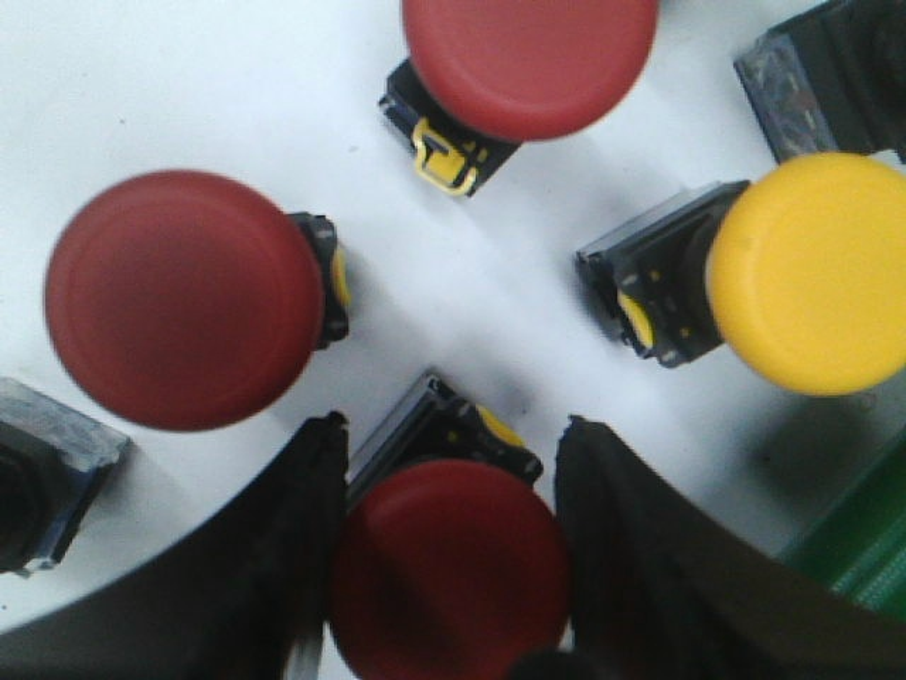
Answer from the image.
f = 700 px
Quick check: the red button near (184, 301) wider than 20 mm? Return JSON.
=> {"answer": true}
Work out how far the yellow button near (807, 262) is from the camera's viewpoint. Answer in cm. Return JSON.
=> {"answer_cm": 11.0}
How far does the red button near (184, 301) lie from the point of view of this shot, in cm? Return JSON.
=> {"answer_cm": 10.0}
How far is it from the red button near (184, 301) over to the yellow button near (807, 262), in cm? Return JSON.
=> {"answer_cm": 9.4}
